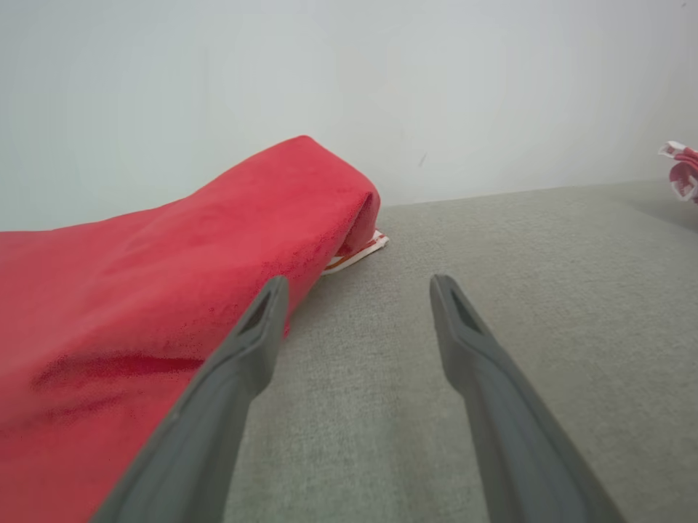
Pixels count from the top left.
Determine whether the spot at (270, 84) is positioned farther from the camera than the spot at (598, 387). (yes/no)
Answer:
yes
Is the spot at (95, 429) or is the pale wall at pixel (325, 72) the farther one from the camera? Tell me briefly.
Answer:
The pale wall at pixel (325, 72) sits farther back.
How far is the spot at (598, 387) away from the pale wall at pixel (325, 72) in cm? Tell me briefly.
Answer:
About 42.9cm apart.
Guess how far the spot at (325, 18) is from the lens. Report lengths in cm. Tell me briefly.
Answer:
Approximately 41.2cm.
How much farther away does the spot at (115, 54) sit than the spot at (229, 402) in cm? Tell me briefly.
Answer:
The spot at (115, 54) is 32.3cm farther back.
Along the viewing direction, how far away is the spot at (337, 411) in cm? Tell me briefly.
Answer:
The depth is 15.0cm.
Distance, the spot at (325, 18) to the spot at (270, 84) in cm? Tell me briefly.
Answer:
About 9.7cm, straight-line.
